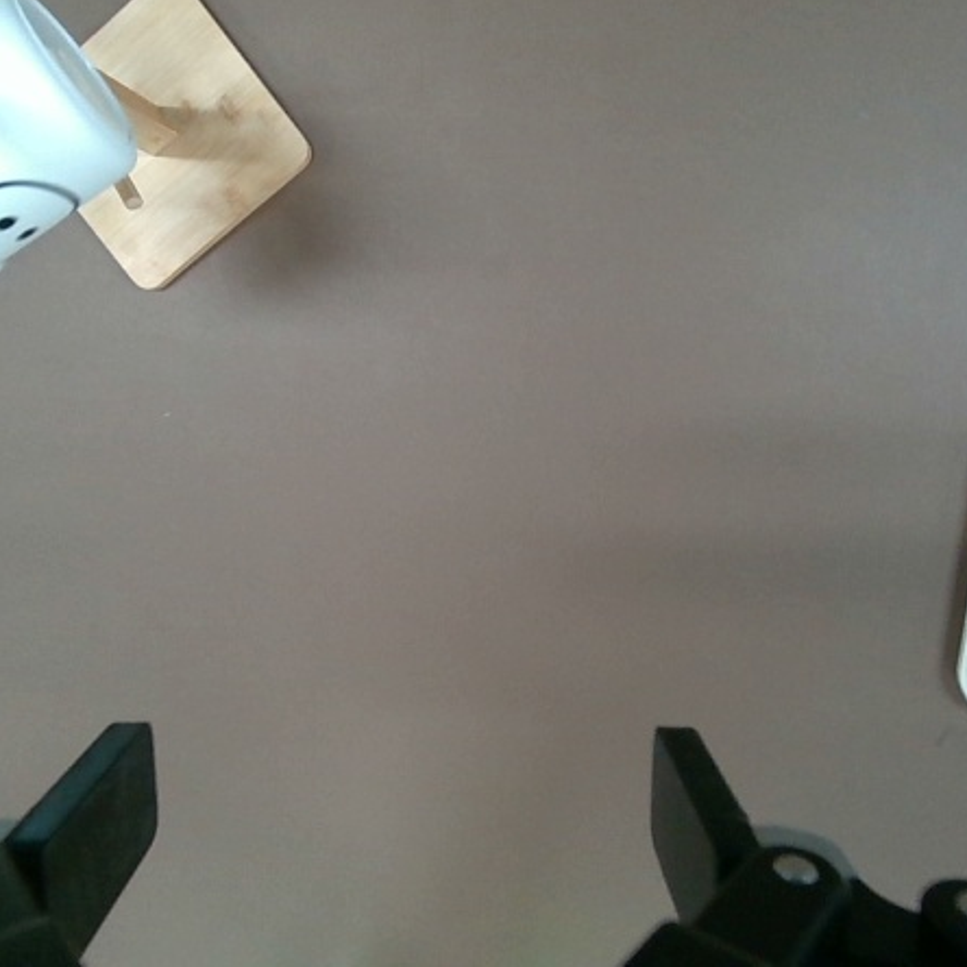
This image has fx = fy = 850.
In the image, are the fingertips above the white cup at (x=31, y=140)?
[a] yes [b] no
b

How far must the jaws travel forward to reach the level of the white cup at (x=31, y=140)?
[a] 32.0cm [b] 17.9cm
b

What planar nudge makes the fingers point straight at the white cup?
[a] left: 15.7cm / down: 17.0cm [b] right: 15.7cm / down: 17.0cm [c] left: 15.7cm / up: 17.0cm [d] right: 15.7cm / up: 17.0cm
c

